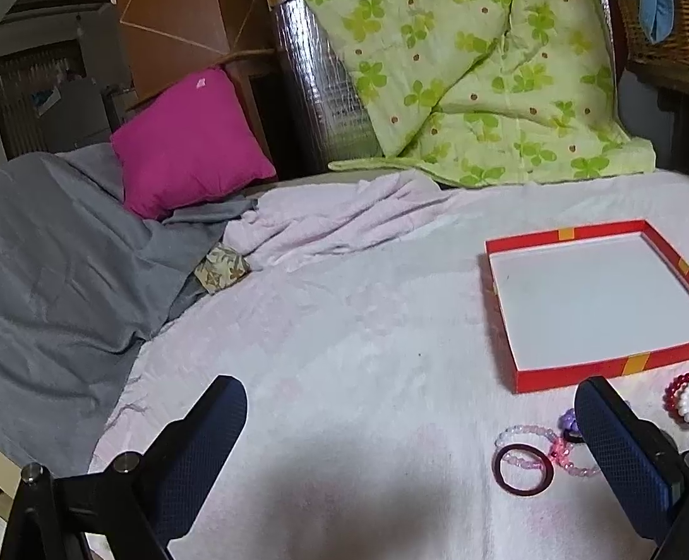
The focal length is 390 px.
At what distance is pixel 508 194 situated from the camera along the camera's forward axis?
0.731 meters

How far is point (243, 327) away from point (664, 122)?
1339 mm

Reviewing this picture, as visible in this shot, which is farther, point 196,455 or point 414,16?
point 414,16

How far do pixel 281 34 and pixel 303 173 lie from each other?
470 millimetres

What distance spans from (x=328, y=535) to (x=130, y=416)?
355 mm

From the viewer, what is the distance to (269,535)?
0.296 meters

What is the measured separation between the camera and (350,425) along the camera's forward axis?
1.252 feet

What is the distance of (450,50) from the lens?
0.863 meters

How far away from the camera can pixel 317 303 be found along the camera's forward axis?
59.3 centimetres

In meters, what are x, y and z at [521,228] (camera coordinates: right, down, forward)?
(0.298, -0.087, 0.602)

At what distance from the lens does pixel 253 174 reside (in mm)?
902

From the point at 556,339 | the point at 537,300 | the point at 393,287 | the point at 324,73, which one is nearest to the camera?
the point at 556,339

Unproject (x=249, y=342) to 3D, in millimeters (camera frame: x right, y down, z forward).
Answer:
(-143, 91, 559)

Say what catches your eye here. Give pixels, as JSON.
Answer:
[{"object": "dark red ring bangle", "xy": [524, 469]}]

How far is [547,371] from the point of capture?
1.034 ft

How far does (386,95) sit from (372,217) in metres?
0.464

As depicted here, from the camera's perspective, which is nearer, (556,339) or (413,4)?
(556,339)

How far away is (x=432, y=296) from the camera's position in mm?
519
